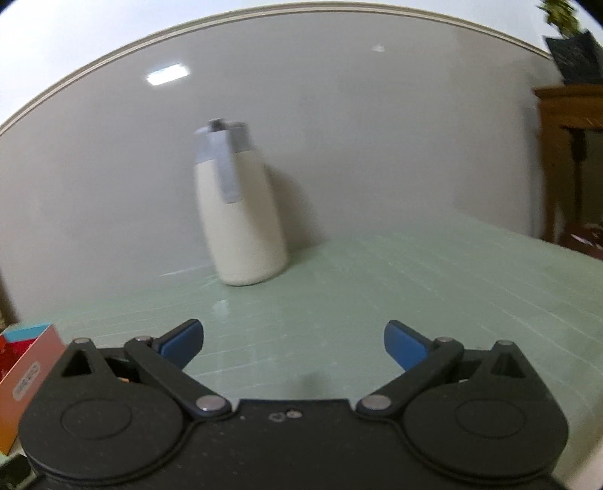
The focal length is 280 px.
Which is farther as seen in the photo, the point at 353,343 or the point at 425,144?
the point at 425,144

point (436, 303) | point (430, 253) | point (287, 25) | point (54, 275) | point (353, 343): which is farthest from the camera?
point (54, 275)

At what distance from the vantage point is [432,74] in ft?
1.724

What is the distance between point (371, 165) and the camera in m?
0.570

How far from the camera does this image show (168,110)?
0.478 m

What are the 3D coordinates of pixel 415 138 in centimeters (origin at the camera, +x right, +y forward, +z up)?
(28.0, 56.6, 27.3)

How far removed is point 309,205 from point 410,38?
0.511 meters

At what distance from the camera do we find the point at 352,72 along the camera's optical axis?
50.7 cm

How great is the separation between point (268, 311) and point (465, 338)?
0.243 m

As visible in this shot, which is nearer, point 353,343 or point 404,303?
point 353,343

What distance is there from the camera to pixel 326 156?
55.2 cm

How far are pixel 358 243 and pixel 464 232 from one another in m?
0.213

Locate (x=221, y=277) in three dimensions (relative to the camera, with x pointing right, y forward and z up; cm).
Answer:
(-12.7, 47.9, -3.8)

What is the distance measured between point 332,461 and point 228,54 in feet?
2.095

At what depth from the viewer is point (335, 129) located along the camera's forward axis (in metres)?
0.539

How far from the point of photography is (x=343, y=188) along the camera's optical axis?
1.886 feet

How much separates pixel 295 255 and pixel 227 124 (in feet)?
0.911

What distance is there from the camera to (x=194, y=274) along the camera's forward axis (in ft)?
1.873

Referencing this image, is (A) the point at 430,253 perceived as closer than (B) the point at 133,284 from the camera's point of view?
Yes

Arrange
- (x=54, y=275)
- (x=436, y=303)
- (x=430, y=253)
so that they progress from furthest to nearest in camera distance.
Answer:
(x=54, y=275) > (x=430, y=253) > (x=436, y=303)

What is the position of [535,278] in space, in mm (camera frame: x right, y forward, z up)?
(310, 261, -29)

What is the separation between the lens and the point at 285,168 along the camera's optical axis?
548 millimetres

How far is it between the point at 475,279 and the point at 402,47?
1.851ft
